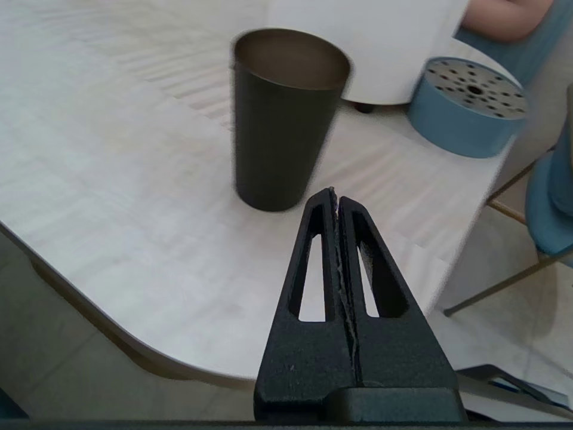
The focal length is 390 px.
Query: Say whether the dark tapered cup at (285, 116) is located less than 0.1 m from the camera that shot this. Reply YES or NO.
Result: NO
Query: Work out how far the spot at (453, 177) is from the camera's viewpoint. Tell me briefly.
Result: I'd estimate 0.386 m.
Query: Which is the more faraway one, the round blue drip tray at (467, 107) or the spot at (98, 380)? Tell me briefly.
Result: The spot at (98, 380) is deeper.
Query: Can you tell how far the spot at (31, 135) is from the camera? Tell me briefly.
Result: 0.341 m.
Query: What depth does the camera see the spot at (412, 91) at? Tell me briefly.
Result: Maybe 0.427 m.
Query: What is the depth value of the spot at (111, 236)? Tell me briefly.
Result: Depth: 0.283 m.
Query: I need to know which of the spot at (250, 86) and the spot at (501, 267) is farther from the camera. Tell me briefly.
Result: The spot at (501, 267) sits farther back.
